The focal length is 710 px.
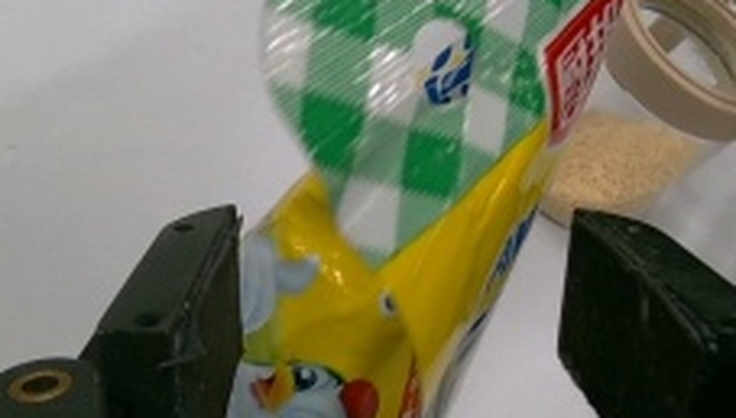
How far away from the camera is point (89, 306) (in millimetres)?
229

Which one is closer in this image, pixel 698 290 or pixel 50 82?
pixel 698 290

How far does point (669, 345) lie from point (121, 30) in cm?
27.6

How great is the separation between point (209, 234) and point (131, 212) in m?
0.170

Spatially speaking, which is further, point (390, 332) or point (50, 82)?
point (50, 82)

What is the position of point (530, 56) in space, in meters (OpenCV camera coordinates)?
(0.030, -0.029, 0.137)

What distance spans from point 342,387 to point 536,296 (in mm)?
181

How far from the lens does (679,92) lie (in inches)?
10.60

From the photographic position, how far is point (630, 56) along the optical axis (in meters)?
0.277

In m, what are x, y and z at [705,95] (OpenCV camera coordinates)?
(0.124, -0.041, 0.269)

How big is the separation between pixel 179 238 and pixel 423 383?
0.228 ft

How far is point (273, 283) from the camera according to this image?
0.536 ft

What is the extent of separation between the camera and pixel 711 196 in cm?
39.8

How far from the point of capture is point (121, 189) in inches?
10.16

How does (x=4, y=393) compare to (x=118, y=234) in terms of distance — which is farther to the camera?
(x=118, y=234)

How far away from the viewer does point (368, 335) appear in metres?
0.145

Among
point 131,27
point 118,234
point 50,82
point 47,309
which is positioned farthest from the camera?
point 131,27

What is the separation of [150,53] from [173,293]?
9.54 inches

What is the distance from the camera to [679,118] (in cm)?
27.5

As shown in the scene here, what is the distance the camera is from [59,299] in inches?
8.92

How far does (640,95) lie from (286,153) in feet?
0.465

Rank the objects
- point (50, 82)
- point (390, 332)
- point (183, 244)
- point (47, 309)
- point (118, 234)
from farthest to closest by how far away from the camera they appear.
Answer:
point (50, 82) > point (118, 234) > point (47, 309) > point (390, 332) > point (183, 244)

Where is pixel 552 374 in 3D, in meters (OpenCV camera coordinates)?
(0.075, 0.068, 0.289)
